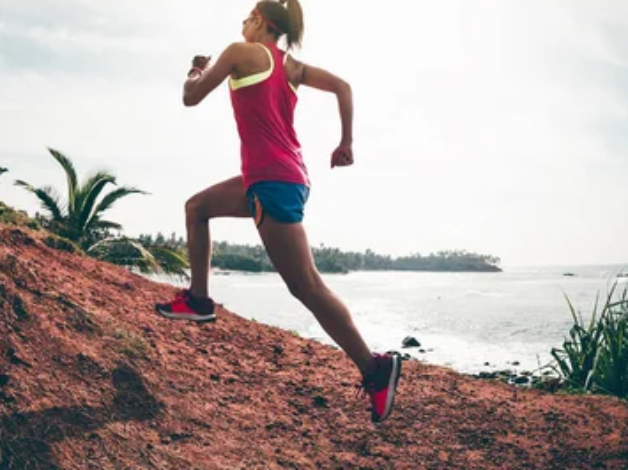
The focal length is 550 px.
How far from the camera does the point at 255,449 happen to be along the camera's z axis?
11.2ft

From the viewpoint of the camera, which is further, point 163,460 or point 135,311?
point 135,311

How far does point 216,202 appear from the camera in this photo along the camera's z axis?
3.65 m

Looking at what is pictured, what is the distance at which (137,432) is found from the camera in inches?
126

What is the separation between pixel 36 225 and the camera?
8.25 metres

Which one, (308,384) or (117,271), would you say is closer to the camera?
(308,384)

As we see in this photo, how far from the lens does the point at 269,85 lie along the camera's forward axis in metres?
3.18

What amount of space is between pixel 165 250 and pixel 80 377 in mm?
6690

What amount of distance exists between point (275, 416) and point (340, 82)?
2289mm

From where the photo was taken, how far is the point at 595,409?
415 centimetres

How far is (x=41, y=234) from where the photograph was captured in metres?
7.10

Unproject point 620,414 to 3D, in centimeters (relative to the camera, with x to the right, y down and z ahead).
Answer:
(206, 120, 404)

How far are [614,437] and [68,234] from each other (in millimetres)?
9104

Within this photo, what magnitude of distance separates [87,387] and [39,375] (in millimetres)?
290

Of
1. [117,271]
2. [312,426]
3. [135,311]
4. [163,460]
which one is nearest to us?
[163,460]

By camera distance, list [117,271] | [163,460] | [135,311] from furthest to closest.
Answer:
[117,271] → [135,311] → [163,460]

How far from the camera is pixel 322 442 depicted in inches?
145

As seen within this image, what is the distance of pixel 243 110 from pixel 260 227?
70cm

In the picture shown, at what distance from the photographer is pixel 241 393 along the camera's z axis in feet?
13.4

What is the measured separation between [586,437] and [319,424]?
5.51 feet

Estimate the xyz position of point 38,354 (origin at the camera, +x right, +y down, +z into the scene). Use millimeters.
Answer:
(-1754, 752, 3458)

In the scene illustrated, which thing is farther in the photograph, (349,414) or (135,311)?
(135,311)

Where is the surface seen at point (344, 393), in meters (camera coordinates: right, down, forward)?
(0.22, 1.20, 4.37)
